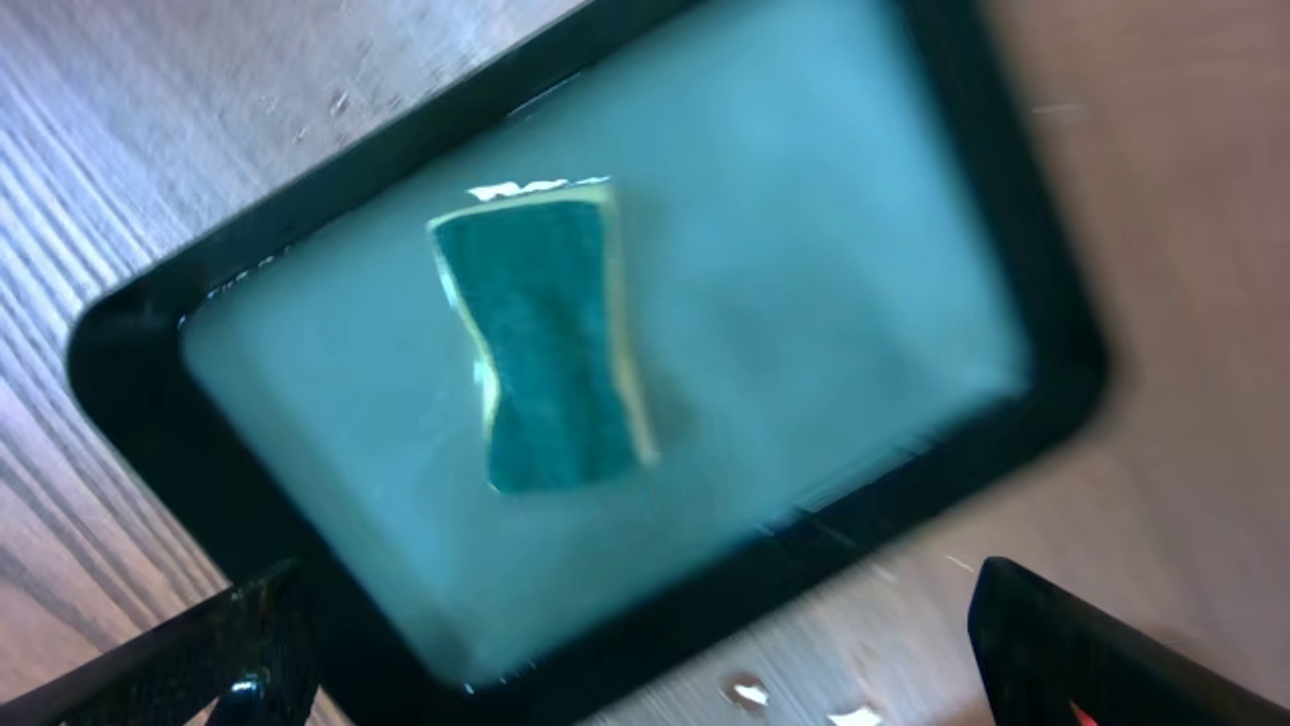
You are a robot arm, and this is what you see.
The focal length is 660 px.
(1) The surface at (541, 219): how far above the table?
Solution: 2.9 cm
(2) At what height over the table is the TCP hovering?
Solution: 13.4 cm
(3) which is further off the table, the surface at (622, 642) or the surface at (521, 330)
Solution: The surface at (521, 330)
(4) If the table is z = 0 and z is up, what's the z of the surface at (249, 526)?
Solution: 1.9 cm
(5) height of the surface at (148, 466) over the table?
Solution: 3.3 cm
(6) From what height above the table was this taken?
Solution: 21.8 cm
